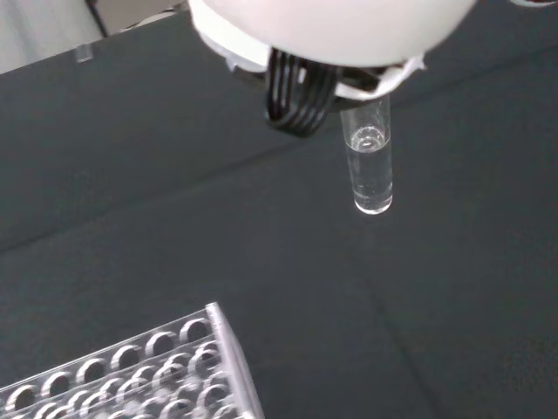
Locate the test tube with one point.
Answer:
[370,168]

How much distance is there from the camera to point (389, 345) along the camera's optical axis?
40.2cm

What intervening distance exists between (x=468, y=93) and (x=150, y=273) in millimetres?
371

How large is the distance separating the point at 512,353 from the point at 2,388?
1.243 feet

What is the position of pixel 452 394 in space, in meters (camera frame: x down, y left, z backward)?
(0.128, -0.118, -0.372)

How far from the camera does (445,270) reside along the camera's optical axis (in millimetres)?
435

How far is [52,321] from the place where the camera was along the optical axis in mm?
465

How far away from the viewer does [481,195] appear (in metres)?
0.48

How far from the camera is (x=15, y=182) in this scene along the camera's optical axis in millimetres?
588

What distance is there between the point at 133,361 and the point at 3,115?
1.373 feet

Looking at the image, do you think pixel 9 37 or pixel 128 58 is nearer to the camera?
pixel 128 58

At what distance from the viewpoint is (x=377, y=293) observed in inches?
16.97

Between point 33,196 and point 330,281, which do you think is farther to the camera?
point 33,196

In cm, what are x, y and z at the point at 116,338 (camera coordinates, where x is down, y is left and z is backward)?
(10.6, 13.7, -44.4)

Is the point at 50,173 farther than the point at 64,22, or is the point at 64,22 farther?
the point at 64,22

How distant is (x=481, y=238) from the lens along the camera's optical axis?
0.45 meters

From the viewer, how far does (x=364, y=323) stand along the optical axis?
0.42 m

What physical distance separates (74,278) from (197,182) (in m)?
0.15
